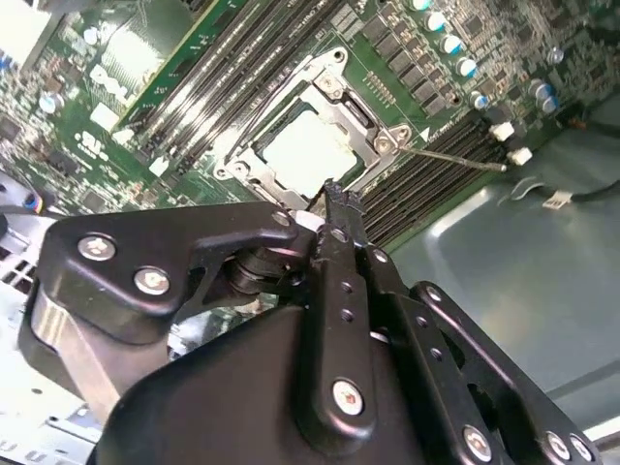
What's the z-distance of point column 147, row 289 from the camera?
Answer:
about 2.6 inches
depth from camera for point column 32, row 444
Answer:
about 9.7 inches
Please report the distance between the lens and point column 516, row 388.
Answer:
about 3.6 inches
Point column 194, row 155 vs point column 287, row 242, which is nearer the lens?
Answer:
point column 287, row 242
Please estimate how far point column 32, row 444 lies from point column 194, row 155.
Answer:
about 8.4 inches
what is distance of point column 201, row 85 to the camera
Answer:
about 7.9 inches
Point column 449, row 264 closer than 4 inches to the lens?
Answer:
no
